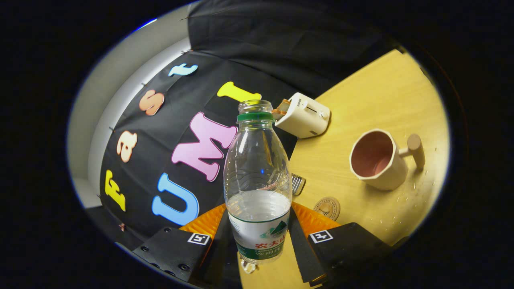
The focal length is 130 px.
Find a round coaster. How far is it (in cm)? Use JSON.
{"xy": [327, 207], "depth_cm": 26.8}
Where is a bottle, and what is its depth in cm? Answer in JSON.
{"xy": [258, 188], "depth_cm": 9.2}
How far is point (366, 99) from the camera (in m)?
0.297
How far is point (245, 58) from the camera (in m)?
0.802
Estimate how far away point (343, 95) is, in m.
0.452
